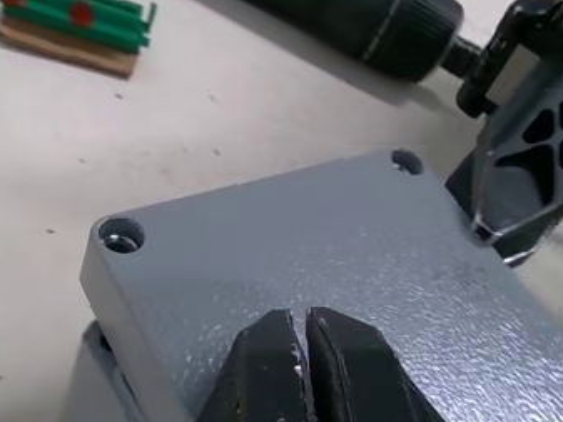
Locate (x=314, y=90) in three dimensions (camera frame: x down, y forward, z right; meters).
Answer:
(-0.044, 0.251, 0.012)

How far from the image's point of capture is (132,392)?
0.352 ft

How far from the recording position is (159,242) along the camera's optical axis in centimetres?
10.8

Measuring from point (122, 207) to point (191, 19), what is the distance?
98 mm

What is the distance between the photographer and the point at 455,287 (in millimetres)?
125

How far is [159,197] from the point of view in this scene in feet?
0.614

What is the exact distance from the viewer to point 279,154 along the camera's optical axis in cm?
22.1

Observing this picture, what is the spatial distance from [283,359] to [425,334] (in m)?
0.045

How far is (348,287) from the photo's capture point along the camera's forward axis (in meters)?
0.116

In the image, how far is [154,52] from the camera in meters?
0.228

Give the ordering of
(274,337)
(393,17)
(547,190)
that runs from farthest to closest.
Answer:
1. (393,17)
2. (547,190)
3. (274,337)

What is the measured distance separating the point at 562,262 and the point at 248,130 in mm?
128

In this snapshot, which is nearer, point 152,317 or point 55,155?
point 152,317

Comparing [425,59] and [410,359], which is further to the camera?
[425,59]

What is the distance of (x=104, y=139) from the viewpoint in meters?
0.192

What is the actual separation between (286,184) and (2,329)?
0.233 feet

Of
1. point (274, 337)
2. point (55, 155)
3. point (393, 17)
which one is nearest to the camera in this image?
point (274, 337)

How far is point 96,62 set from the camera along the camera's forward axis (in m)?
0.208

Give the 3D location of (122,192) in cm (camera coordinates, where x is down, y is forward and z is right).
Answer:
(-0.5, 18.2, -4.4)

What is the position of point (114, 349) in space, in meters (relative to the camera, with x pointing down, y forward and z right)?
(0.023, 0.105, -0.028)

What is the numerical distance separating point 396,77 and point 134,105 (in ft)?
0.404
